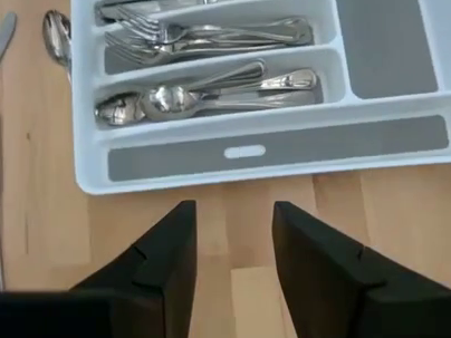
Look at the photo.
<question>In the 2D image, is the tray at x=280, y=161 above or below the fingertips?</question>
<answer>The tray at x=280, y=161 appears above the fingertips in the 2D image.</answer>
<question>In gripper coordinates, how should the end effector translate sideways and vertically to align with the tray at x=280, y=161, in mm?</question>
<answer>Shift 69 millimetres to the right and 76 millimetres down.</answer>
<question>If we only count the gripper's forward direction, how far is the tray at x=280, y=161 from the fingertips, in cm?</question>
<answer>25.4 centimetres ahead.</answer>
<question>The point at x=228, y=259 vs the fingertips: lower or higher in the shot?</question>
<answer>The point at x=228, y=259 is lower in the shot.</answer>
